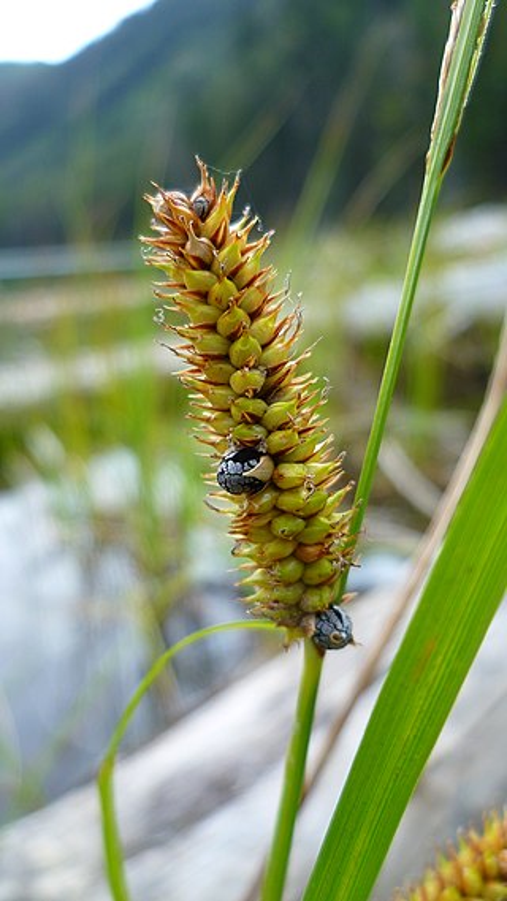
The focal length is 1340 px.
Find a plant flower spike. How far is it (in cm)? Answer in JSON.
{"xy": [257, 407], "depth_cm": 12.1}
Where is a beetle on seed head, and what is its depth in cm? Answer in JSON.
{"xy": [244, 471], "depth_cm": 12.0}
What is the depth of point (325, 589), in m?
0.13
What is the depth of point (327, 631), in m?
0.12
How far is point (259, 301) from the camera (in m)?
0.12
